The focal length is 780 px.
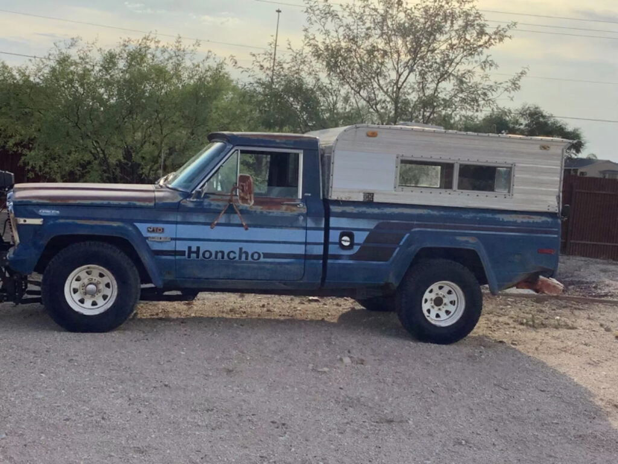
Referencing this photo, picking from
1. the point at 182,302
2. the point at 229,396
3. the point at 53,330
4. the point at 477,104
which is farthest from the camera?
the point at 477,104

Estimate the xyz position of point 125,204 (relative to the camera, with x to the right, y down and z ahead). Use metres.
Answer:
(-1.80, -0.27, 7.65)

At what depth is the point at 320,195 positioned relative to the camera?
8.05 metres

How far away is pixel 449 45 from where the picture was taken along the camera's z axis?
1569 centimetres

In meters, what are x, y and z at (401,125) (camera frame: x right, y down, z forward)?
(0.99, -1.14, 8.38)

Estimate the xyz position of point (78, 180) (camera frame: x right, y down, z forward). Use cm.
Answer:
(-490, -108, 1661)

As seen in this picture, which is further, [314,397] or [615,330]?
[615,330]

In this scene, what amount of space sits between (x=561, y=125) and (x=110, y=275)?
129 ft

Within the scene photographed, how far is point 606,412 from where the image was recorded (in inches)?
256

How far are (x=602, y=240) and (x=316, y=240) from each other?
12344 millimetres

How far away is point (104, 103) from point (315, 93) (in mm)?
4286

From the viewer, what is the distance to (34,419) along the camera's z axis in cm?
529

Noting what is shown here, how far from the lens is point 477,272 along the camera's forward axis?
864 cm

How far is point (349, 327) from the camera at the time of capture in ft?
28.6

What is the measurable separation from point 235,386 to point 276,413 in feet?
2.04

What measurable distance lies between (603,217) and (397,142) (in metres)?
11.9

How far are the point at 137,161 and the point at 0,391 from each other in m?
10.4

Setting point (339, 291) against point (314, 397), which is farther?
point (339, 291)

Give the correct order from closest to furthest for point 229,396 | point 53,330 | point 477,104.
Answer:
point 229,396 < point 53,330 < point 477,104

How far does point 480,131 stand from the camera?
55.7 feet

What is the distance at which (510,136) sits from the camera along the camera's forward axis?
26.7 ft

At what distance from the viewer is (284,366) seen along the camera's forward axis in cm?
699

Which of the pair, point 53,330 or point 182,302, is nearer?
point 53,330
